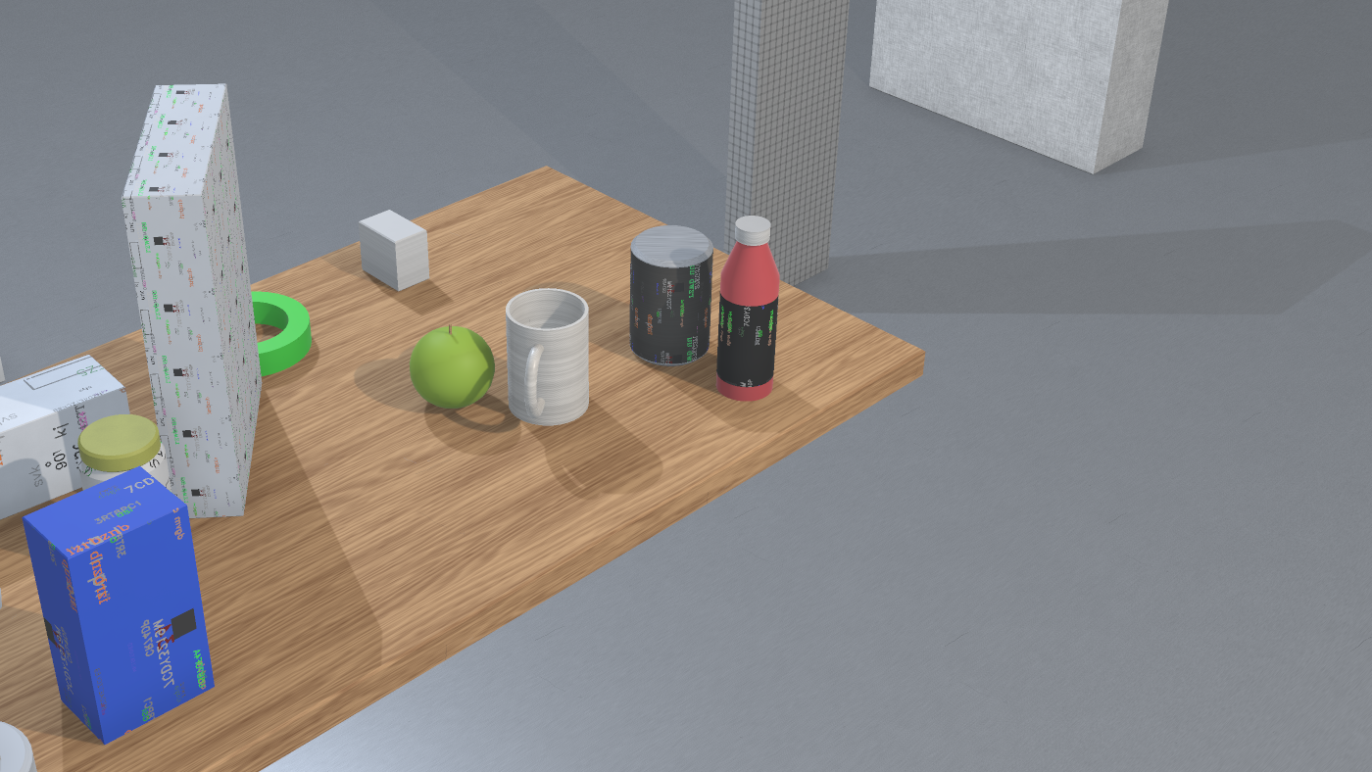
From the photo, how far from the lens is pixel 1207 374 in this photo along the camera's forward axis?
9.301 ft

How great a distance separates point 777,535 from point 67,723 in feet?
4.354

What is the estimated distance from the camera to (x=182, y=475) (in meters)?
1.429

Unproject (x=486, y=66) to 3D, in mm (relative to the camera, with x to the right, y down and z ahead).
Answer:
(-411, -660, 3760)

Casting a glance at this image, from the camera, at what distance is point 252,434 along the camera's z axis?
1.534 m

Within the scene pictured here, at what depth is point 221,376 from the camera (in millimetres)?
1384

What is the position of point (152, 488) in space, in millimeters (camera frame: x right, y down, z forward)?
(-356, 68, 1216)

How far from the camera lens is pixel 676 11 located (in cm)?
404.3

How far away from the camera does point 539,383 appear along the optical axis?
1.553 meters

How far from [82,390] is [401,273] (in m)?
0.375

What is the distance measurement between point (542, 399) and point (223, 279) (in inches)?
11.71

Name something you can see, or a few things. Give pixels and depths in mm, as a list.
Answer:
- bottle (748, 313): 1567 mm
- mug (548, 356): 1538 mm

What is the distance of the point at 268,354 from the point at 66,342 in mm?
1339

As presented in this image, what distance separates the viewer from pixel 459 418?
1581 mm

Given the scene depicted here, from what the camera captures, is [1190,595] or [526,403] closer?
[526,403]

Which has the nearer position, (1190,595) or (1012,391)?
(1190,595)

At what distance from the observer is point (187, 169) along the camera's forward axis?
1332 millimetres

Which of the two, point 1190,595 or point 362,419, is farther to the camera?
point 1190,595
